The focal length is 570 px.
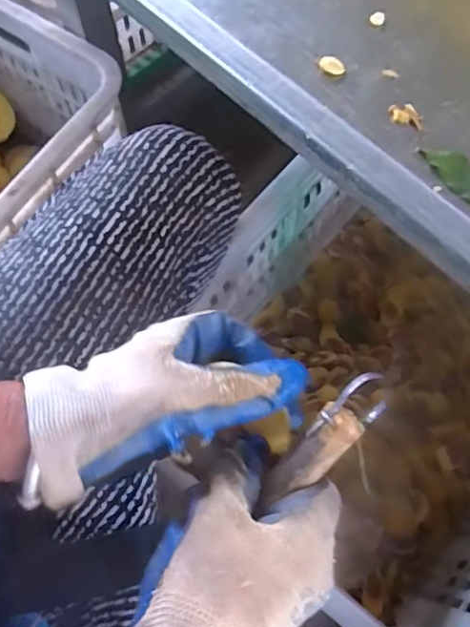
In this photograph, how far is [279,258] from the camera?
0.623 metres

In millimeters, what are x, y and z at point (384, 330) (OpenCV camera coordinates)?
(191, 22, 717)

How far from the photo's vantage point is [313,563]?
24.4 centimetres

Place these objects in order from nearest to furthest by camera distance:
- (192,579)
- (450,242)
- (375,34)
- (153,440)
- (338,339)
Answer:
(192,579), (153,440), (450,242), (375,34), (338,339)

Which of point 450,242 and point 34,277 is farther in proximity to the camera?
point 34,277

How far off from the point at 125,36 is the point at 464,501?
66.2 centimetres

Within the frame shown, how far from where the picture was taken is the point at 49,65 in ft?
2.026

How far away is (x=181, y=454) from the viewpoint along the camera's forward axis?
26.1cm

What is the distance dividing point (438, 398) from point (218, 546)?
471 millimetres

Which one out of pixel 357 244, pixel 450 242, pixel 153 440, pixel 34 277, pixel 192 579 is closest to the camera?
pixel 192 579

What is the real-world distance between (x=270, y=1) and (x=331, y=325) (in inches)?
14.72

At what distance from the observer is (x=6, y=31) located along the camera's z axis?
2.029 ft

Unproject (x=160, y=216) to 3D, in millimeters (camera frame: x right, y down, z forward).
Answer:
(-48, -64, 379)

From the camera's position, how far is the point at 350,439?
0.274m

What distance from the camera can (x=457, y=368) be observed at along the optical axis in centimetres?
67.9

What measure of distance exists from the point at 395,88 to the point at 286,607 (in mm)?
337

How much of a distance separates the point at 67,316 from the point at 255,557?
19.5cm

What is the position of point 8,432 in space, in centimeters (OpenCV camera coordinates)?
(-10.0, 5.3, 25.8)

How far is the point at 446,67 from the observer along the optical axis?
406 mm

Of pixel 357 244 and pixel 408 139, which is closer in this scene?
pixel 408 139

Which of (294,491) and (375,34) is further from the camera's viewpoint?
(375,34)

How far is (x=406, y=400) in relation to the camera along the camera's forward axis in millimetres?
631

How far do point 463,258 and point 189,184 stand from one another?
0.613 ft
